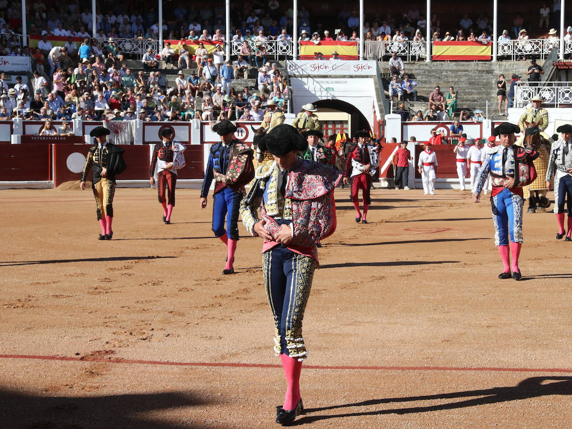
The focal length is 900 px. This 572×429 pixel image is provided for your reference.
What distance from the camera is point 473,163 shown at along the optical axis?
24294mm

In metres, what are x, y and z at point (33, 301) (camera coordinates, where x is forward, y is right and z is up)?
(8.23, -2.30, -0.79)

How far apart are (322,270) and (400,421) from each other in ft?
17.5

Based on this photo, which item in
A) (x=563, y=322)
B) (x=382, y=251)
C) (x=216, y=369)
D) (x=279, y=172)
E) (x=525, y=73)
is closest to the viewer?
(x=279, y=172)

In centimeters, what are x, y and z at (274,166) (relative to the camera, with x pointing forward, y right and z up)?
(486, -6, 26)

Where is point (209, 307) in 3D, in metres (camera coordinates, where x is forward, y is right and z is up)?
(7.92, -0.68, -0.82)

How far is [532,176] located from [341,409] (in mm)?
4926

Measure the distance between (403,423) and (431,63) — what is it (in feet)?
100.0

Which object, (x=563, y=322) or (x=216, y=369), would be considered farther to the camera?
(x=563, y=322)

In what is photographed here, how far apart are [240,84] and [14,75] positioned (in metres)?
7.65

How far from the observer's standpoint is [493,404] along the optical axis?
496 centimetres

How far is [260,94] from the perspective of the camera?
30479 millimetres

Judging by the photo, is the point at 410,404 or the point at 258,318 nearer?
the point at 410,404

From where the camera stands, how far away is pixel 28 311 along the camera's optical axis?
25.5ft

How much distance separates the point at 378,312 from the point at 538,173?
1032cm

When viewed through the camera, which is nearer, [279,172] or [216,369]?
[279,172]

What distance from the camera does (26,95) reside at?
2878 centimetres

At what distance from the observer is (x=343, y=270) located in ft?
32.7

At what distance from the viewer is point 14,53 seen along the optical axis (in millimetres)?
31234

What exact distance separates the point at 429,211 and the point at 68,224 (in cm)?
700

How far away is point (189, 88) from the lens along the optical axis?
3068 cm

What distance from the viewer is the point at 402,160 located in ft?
82.6

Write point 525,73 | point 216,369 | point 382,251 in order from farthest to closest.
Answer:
point 525,73
point 382,251
point 216,369
